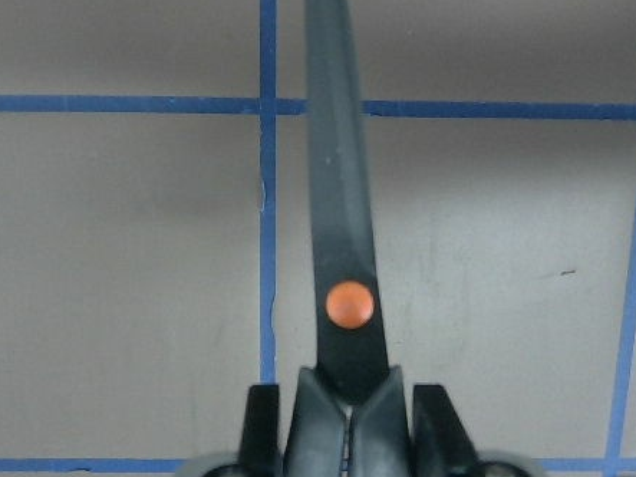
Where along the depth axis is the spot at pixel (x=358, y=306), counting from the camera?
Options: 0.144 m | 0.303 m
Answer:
0.144 m
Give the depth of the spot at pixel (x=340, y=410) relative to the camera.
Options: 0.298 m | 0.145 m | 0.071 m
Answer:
0.145 m
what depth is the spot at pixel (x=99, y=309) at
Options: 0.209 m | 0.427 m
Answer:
0.427 m
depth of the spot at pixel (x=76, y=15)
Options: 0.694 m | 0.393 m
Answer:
0.393 m
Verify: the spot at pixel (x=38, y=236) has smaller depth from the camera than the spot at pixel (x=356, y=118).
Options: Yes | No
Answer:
No
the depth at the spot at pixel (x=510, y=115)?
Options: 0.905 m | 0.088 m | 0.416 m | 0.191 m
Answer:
0.416 m
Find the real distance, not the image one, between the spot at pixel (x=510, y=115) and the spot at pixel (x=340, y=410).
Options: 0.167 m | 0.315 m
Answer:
0.315 m
